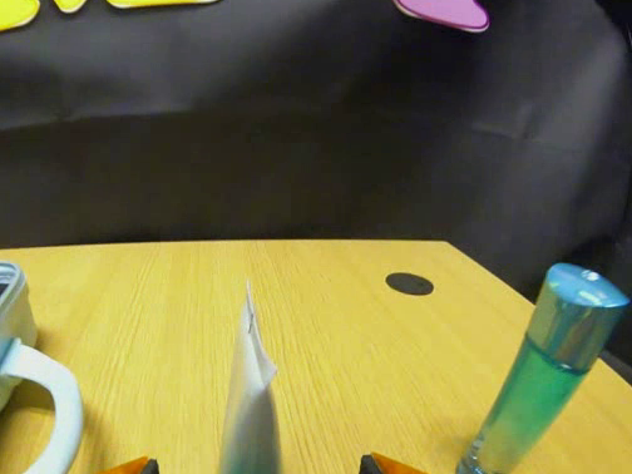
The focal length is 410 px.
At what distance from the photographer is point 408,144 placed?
0.503 meters

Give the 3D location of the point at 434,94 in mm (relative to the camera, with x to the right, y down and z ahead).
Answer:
(160, -219, 486)

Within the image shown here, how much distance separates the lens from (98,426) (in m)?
0.186

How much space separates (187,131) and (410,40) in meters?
0.311

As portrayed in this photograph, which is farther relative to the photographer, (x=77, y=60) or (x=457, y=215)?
(x=457, y=215)

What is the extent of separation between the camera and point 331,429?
0.691 ft

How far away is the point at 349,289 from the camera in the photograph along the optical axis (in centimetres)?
39.8

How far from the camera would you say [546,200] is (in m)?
0.578

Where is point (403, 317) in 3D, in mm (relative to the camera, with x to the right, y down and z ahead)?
(81, 82, 352)

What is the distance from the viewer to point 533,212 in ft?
1.916

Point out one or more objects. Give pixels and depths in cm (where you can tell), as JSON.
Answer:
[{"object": "squeeze tube", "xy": [250, 431]}, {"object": "tabletop", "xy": [347, 345], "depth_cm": 30.3}, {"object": "tall teal bottle", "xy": [542, 383], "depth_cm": 13.8}]

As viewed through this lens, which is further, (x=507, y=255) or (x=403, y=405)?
(x=507, y=255)

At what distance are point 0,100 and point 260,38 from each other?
1.067ft

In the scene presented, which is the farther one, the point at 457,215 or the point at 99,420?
the point at 457,215

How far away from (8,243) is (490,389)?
57.3cm

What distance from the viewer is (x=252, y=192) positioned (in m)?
0.482

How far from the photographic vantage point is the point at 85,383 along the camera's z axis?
0.730 feet

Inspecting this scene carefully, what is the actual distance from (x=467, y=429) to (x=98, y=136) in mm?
486
